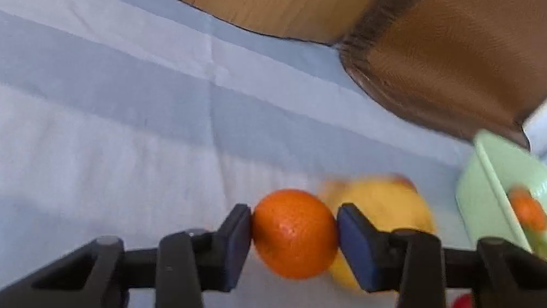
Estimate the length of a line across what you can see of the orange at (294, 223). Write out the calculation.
Actual size ≈ 3.3 cm
Edges: (294, 189), (294, 279)
Size in pixels = 279 - 189 = 90 px
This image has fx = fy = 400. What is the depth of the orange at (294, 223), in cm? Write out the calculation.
Distance = focal length × actual size / size in pixels = 400 × 3.3 / 90 = 14.7 cm
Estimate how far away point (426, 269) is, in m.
0.081
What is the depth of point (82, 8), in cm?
24.6
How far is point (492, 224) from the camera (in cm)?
28.8
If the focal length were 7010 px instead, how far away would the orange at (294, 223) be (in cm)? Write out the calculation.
Distance = focal length × actual size / size in pixels = 7010 × 3.3 / 90 = 257.0 cm
